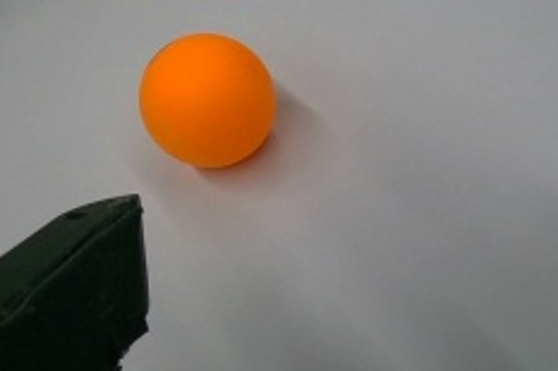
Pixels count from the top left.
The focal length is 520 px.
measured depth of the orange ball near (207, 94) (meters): 0.14
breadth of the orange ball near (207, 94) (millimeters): 37
